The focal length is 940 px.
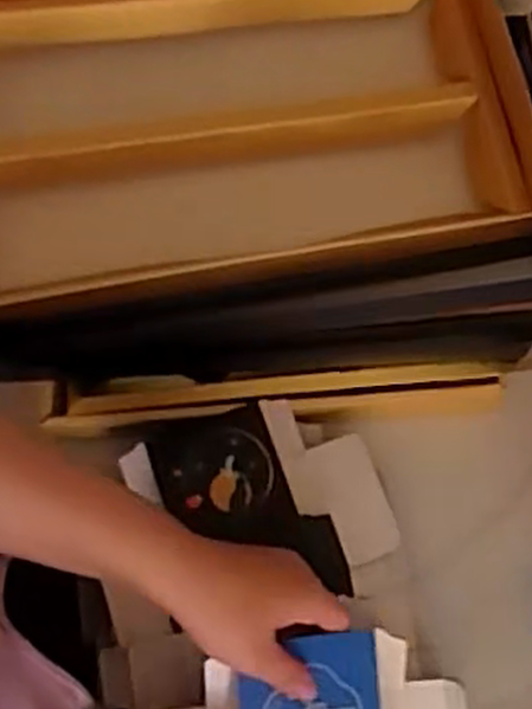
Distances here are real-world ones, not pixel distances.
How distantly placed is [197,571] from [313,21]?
1.267ft

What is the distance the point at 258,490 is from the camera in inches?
25.82

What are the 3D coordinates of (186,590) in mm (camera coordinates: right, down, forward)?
(-42, 125, 509)

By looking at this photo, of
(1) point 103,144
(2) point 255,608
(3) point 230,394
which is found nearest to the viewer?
(2) point 255,608

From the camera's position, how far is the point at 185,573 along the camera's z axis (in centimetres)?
50.8

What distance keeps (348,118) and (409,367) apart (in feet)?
0.607

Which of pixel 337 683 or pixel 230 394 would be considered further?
pixel 230 394

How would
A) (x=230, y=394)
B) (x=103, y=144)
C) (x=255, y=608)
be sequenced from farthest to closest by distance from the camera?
(x=230, y=394) > (x=103, y=144) > (x=255, y=608)

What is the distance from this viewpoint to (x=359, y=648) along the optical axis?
0.574m

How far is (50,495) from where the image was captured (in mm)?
491

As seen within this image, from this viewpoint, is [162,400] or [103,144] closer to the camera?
[103,144]

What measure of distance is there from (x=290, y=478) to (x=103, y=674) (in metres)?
0.175

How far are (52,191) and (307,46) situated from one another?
203 millimetres

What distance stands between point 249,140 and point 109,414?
0.225 m

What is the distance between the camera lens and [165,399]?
689 mm

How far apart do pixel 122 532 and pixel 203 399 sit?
7.77 inches

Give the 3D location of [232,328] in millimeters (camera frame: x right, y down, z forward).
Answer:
(-22, -18, 630)

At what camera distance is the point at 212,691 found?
22.56 inches

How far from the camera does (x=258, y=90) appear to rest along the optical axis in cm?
66.0

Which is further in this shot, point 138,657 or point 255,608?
point 138,657

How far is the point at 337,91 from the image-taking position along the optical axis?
2.159 feet

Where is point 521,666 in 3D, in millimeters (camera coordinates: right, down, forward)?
(175, 213, 644)

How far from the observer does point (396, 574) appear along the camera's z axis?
635 mm
